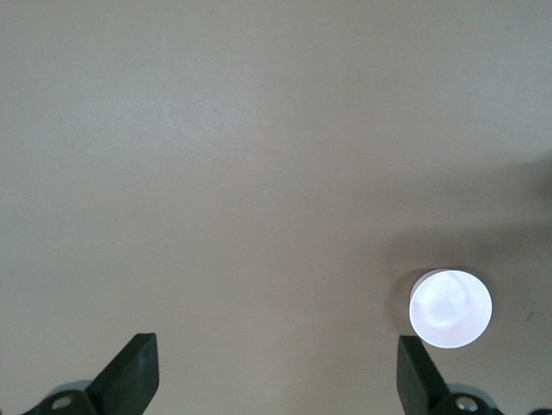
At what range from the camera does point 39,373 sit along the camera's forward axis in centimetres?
70.0

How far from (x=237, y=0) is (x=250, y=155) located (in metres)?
0.218

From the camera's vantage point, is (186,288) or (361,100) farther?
(186,288)

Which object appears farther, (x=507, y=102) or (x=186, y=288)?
(x=186, y=288)

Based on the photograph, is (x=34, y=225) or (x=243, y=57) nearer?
(x=243, y=57)

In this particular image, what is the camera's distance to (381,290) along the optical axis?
62.2 centimetres

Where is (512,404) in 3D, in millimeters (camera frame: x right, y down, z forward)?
(382, 319, 631)

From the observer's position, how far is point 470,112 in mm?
567

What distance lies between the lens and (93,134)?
2.054 feet

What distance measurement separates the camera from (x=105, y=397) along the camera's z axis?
0.388 feet

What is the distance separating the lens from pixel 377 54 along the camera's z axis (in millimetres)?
567

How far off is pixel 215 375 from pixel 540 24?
717mm

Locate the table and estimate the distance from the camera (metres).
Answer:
(280, 353), 0.653 metres

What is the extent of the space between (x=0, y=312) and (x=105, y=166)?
0.304m

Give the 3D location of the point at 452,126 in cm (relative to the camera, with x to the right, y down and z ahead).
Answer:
(25.6, -11.7, 57.3)

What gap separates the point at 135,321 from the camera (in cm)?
66.9

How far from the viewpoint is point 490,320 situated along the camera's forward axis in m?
0.612

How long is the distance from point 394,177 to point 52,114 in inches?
20.46
